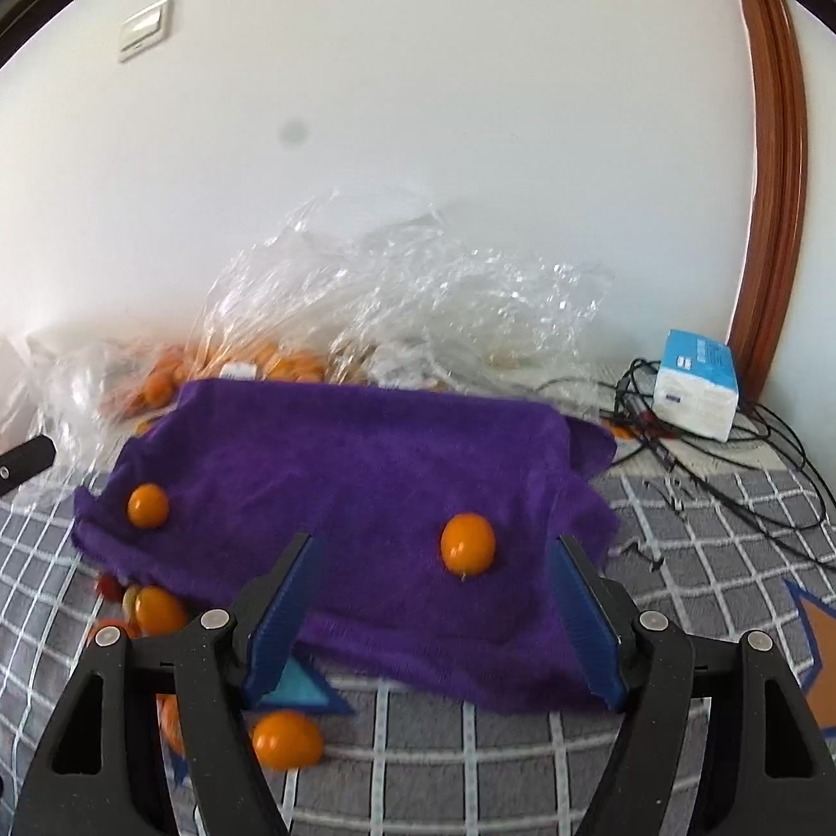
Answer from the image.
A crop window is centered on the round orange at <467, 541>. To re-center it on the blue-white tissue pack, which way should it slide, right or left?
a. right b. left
a
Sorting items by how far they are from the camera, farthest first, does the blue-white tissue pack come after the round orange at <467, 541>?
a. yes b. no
b
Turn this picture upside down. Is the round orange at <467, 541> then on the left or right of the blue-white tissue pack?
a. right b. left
a
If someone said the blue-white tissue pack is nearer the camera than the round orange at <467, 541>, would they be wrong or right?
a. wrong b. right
a
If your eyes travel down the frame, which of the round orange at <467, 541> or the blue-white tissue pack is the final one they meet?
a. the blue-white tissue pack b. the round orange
b
